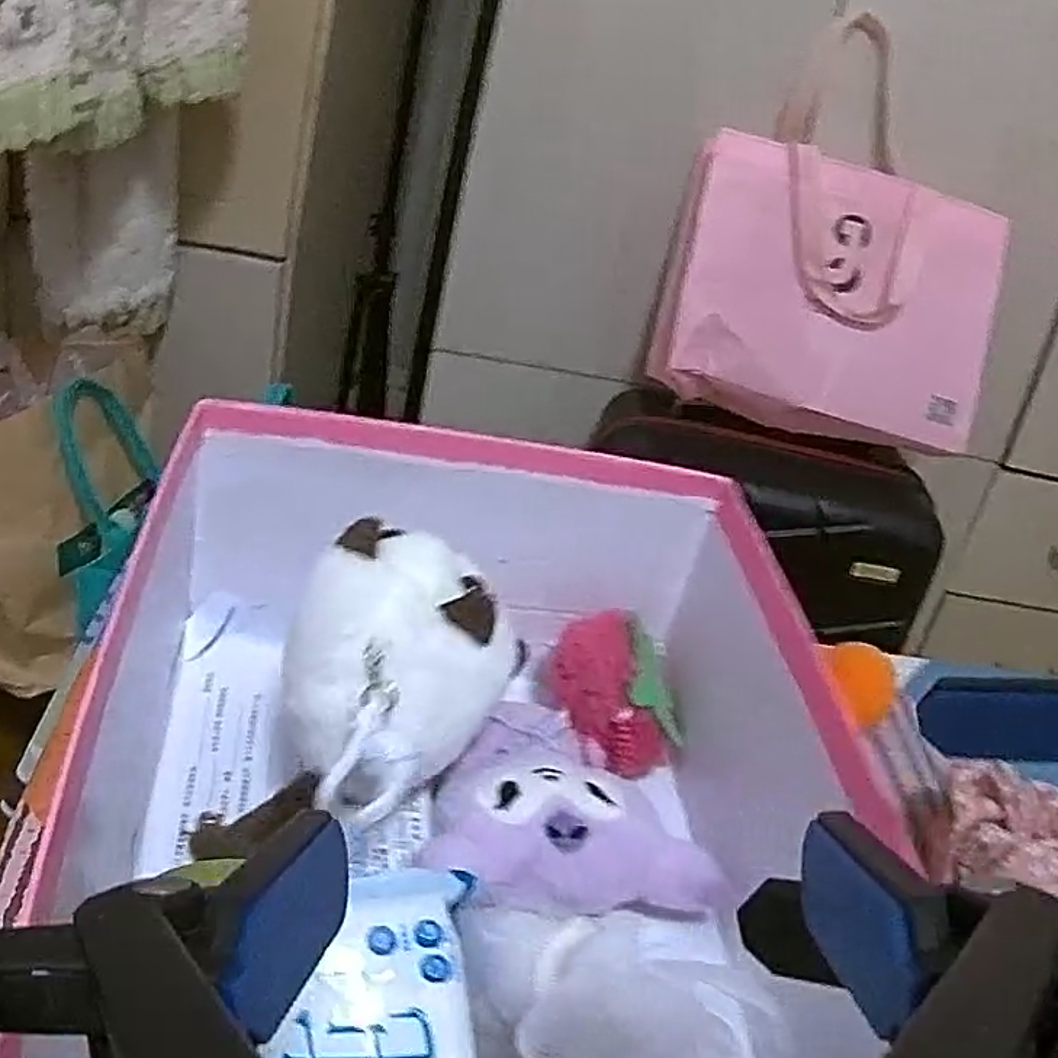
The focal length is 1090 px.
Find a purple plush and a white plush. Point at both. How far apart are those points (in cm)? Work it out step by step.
Purple plush: pixel (563, 839), depth ≈ 33.0 cm
White plush: pixel (402, 649), depth ≈ 31.3 cm
Gap in the image plane ≈ 7.6 cm
Depth gap = 33.0 - 31.3 = 1.7 cm
Straight-line distance = √(gap in the image plane² + depth gap²) = √(7.6² + 1.7²) = 7.8 cm
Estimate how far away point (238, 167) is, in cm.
110.7
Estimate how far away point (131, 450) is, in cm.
106.0
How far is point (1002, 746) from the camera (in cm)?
21.3
